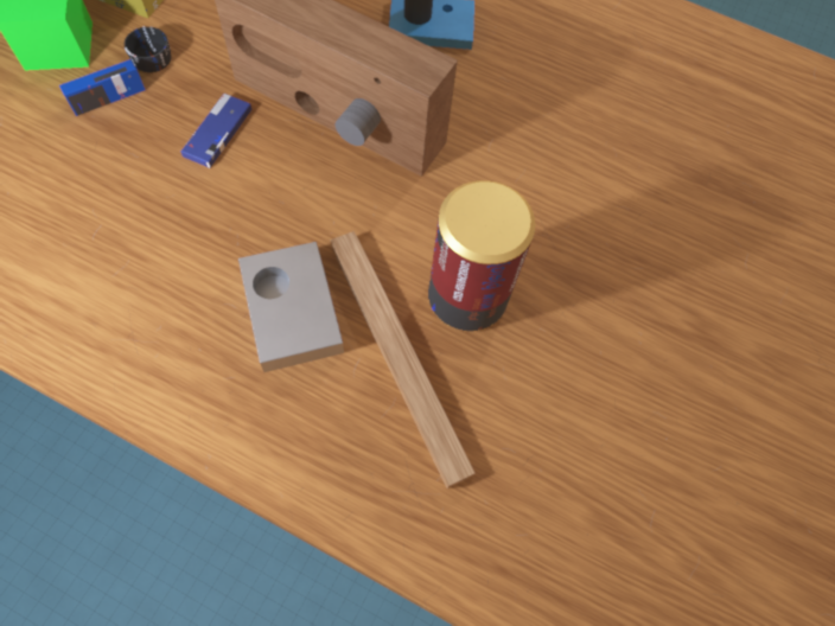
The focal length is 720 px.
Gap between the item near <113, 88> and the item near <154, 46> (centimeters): 1.0
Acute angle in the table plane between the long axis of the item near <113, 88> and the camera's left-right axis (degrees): 31
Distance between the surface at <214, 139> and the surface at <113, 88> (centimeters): 10.5
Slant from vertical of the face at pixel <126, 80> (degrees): 1
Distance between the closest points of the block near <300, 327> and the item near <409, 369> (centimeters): 1.2
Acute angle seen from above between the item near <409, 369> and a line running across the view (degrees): 65
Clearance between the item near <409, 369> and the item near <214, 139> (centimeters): 13.3
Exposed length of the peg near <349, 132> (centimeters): 2.6
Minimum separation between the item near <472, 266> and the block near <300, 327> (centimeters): 7.7
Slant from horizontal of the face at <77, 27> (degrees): 90
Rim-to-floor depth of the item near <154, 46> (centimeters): 1.8
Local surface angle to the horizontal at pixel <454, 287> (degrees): 90
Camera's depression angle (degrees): 65
